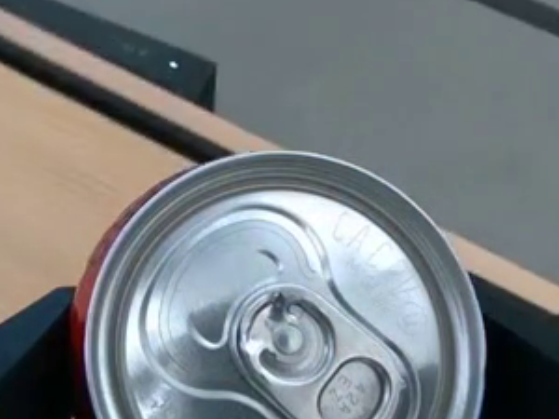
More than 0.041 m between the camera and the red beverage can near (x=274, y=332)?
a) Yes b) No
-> a
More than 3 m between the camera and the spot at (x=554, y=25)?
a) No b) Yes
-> a
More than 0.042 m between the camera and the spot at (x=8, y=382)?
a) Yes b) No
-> a
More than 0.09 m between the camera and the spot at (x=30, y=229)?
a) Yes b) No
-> a
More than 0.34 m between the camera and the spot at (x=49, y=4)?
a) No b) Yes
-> b
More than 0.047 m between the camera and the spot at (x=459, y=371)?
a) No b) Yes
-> b
